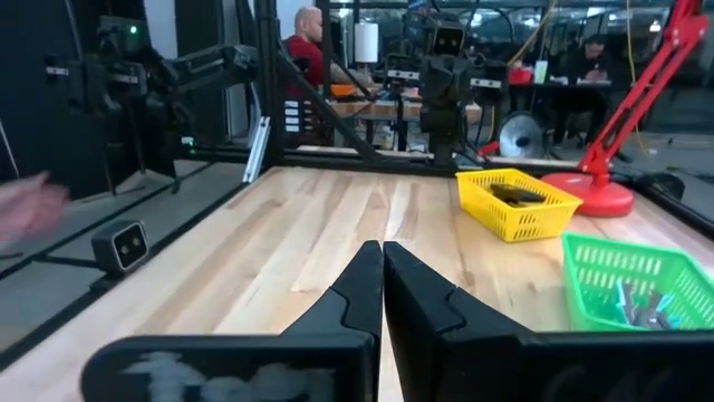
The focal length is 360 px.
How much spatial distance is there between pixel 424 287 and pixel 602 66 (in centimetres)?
441.4

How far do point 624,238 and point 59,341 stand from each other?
0.665 meters

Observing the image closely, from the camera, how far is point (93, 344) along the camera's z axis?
1.019ft

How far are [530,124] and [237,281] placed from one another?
3.473 m

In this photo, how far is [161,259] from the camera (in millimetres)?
438

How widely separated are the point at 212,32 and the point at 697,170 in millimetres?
4704

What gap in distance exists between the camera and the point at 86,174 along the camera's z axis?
279.9 cm

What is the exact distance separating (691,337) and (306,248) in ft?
1.470

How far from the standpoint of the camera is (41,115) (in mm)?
2435

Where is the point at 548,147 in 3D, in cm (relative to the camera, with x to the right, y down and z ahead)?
(193.4, -52.7, 360.5)

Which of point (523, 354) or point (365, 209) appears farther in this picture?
point (365, 209)

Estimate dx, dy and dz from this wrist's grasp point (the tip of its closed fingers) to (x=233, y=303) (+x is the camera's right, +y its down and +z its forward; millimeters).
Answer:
(-132, 85, 258)

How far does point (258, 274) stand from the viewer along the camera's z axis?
415 millimetres

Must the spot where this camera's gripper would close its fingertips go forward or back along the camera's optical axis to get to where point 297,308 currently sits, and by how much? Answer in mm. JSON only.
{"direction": "forward", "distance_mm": 252}

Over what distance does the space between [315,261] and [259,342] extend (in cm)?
41.3

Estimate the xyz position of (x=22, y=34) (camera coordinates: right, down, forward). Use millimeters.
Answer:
(-2064, -1039, 2250)

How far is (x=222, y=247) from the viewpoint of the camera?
1.544 ft

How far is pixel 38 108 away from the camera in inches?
94.74

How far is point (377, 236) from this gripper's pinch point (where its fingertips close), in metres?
0.395

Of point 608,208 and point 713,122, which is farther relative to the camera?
point 713,122

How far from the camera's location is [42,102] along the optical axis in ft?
7.959

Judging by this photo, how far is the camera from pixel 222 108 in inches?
142.79

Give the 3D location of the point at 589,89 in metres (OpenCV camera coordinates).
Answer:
(2.282, -1.074, 3.492)

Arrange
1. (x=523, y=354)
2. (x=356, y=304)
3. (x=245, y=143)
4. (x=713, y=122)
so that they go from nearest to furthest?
1. (x=523, y=354)
2. (x=356, y=304)
3. (x=245, y=143)
4. (x=713, y=122)

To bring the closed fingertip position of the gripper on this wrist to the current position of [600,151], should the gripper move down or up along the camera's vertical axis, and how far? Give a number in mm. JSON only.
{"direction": "up", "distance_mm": 100}

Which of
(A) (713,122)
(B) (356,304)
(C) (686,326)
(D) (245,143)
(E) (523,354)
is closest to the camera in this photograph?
(E) (523,354)
